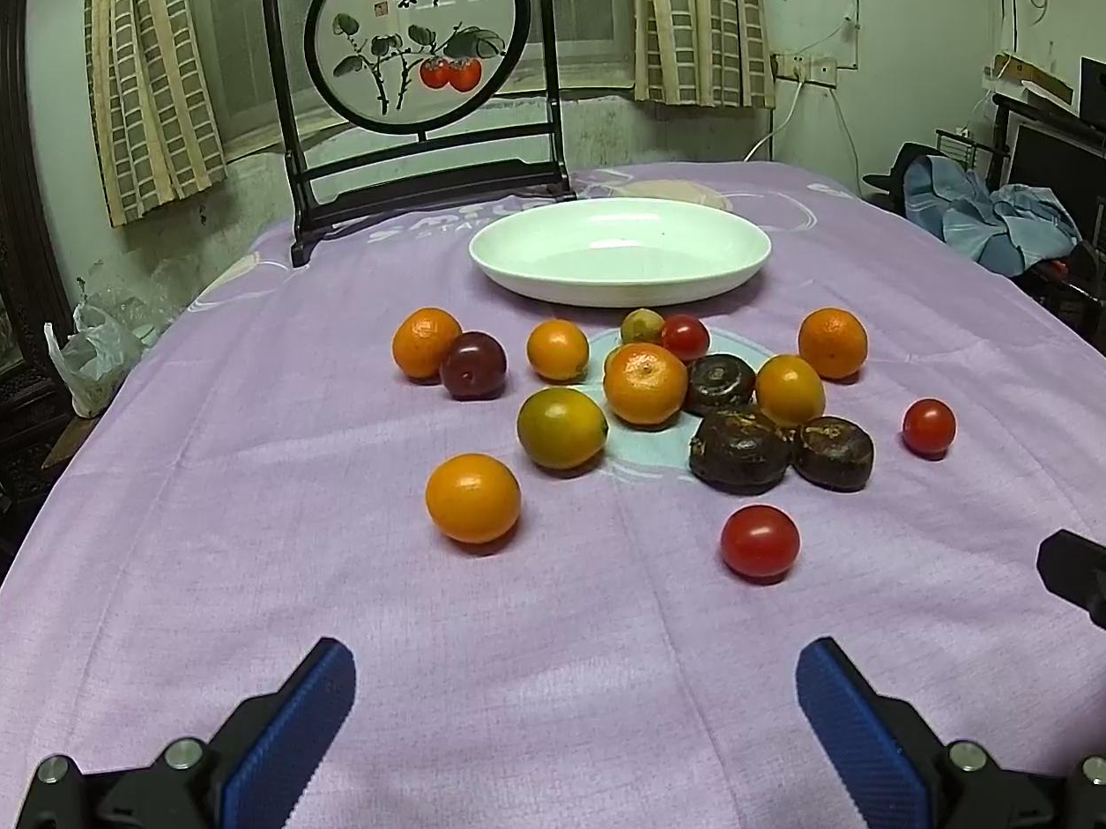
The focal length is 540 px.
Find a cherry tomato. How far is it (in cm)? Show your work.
Position in the image: (756, 541)
Edge pixels: (760, 505), (760, 579)
Size in pixels = 579 - 505 = 74 px
Real size ≈ 2.8 cm
Distance from the camera = focal length * real size / size in pixels = 540 * 2.8 / 74 = 20.4 cm
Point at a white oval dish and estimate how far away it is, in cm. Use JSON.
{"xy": [609, 250], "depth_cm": 47.0}
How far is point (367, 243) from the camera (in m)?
0.55
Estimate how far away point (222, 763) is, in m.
0.06
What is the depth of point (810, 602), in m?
0.19
